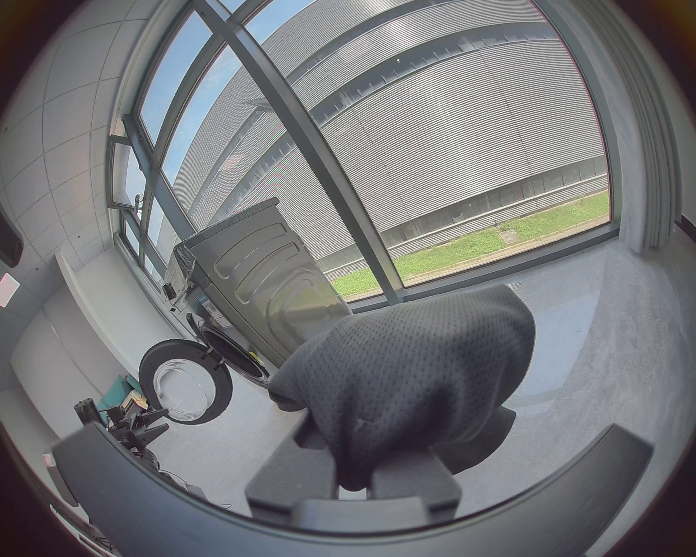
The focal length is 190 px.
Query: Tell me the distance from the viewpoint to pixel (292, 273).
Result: around 62 cm
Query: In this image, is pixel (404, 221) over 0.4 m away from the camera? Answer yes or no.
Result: yes
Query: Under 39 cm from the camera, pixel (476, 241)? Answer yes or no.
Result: no
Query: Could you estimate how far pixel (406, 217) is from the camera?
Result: around 92 cm
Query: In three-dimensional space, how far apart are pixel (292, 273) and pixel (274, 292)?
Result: around 10 cm
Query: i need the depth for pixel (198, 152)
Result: around 100 cm
